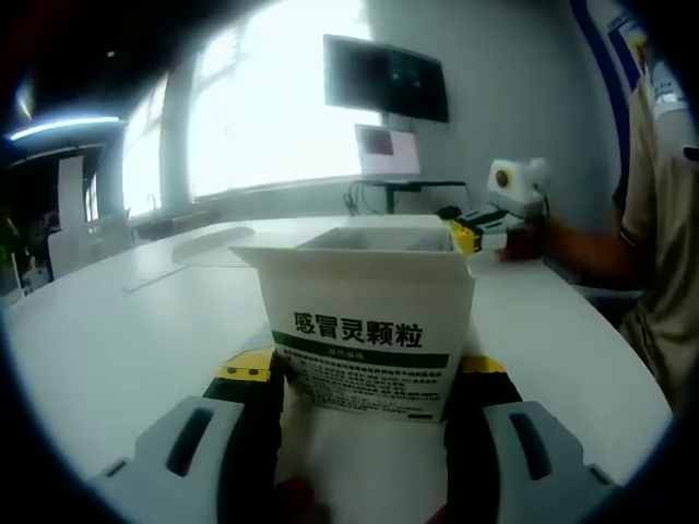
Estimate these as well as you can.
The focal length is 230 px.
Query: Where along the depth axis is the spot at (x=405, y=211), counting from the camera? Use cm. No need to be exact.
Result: 170 centimeters
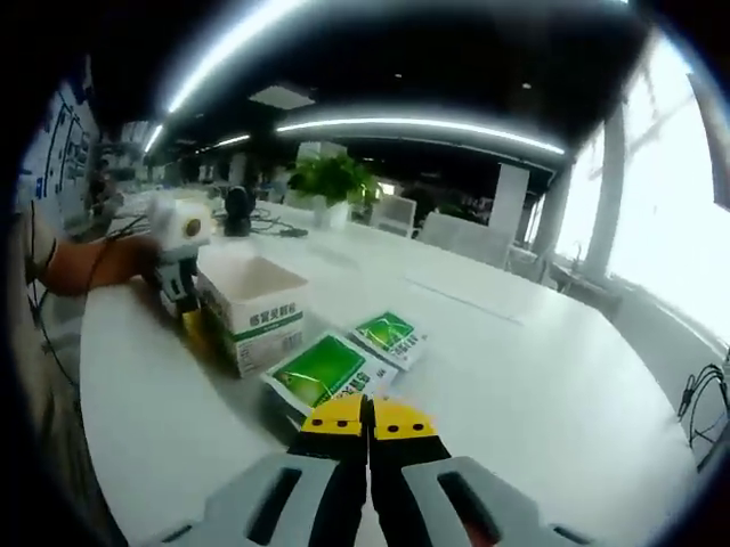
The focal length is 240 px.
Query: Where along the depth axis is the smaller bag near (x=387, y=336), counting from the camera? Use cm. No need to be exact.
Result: 24 centimeters
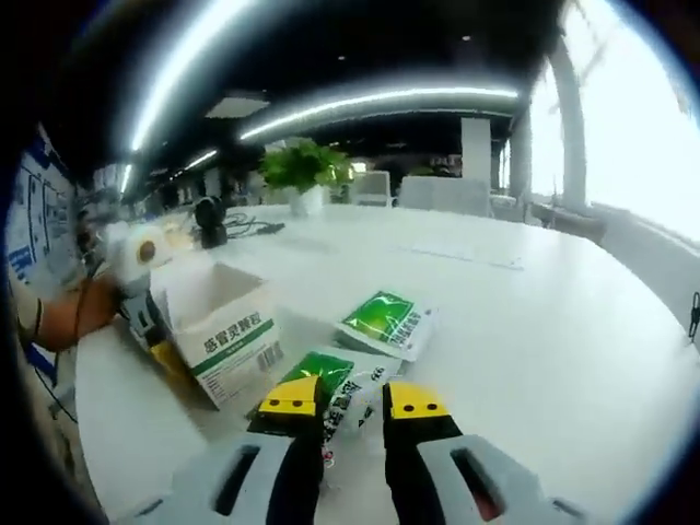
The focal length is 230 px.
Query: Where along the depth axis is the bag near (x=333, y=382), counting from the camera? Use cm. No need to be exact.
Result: 13 centimeters
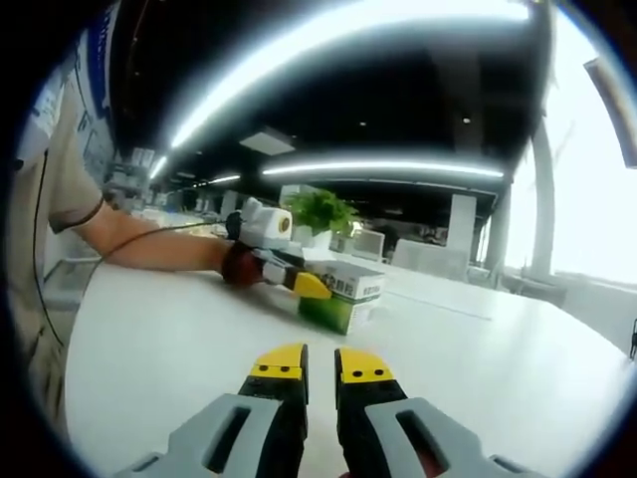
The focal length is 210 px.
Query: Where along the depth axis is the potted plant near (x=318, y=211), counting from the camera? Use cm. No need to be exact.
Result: 92 centimeters
